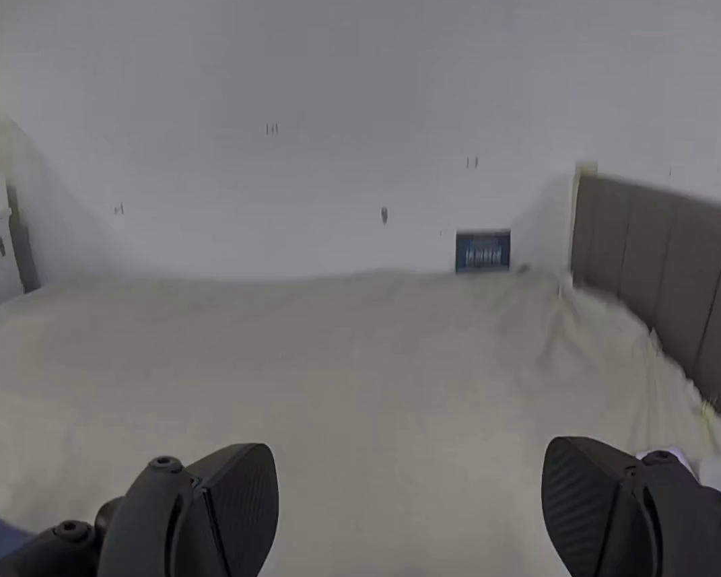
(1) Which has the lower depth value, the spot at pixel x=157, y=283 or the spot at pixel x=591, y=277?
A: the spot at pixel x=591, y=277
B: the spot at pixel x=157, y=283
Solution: A
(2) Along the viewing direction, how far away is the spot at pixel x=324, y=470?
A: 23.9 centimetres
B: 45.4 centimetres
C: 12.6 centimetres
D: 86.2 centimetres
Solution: B
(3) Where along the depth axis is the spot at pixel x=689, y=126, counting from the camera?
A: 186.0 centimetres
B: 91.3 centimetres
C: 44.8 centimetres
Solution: B
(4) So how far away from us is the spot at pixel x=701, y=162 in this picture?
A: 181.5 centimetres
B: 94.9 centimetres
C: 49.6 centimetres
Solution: B
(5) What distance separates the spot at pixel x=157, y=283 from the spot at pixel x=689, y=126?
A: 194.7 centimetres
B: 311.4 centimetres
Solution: A
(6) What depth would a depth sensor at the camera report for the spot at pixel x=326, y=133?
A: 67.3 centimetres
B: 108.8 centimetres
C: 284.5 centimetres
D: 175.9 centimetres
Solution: B
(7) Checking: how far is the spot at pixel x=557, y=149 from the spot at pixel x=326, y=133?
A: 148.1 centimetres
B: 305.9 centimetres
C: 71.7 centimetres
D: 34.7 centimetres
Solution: C
